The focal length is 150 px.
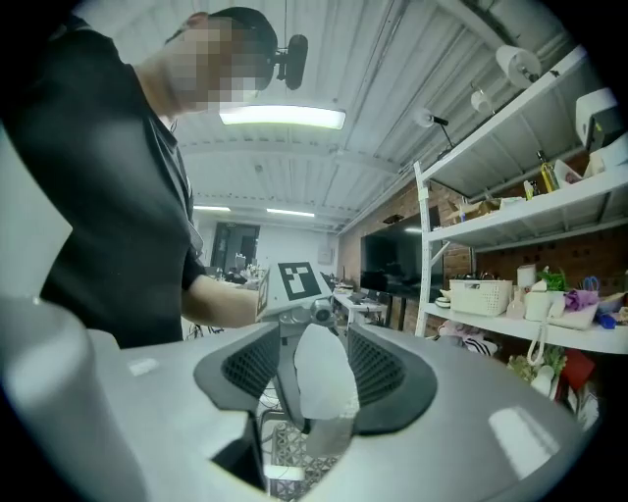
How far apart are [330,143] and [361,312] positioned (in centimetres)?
232.9

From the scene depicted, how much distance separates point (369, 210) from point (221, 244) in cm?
443.5

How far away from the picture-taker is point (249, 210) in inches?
162.18

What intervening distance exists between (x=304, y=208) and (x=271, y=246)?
66.35 inches

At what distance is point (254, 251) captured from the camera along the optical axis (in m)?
4.46

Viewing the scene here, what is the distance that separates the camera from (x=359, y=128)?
1440 mm

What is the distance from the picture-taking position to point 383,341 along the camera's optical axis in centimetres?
7.4

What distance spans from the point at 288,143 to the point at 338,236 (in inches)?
132.79

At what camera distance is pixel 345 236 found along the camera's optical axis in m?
4.54

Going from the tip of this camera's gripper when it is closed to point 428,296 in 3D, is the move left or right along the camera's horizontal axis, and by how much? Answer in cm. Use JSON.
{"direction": "right", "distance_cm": 66.2}

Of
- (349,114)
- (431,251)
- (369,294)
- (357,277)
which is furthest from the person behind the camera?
(357,277)

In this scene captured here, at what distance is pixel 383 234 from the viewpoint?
1497 mm

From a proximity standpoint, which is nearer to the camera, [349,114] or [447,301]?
[447,301]

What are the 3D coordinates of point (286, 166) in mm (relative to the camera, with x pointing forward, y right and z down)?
(2305, -482, -1437)

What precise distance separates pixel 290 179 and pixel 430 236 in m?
2.62

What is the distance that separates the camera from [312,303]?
180 mm

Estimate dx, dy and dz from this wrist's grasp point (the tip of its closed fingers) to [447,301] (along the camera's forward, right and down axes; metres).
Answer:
(0.467, 0.674, 0.201)

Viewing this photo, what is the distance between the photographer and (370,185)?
103.47 inches

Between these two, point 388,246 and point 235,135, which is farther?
point 235,135

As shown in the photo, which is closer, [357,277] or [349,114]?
[349,114]

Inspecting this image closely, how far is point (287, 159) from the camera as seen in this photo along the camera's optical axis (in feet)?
6.99

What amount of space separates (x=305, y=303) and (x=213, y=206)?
14.932ft

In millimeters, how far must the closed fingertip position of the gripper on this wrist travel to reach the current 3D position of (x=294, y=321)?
69

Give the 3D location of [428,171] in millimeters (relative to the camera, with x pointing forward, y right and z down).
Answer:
(739, 720, -505)

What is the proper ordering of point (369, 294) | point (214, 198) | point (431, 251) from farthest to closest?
point (214, 198)
point (369, 294)
point (431, 251)

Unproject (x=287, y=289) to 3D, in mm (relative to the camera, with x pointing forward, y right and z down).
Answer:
(173, -33, 47)

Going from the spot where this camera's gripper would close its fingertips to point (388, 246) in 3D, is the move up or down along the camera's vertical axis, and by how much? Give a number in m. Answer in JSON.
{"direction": "up", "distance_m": 0.094}
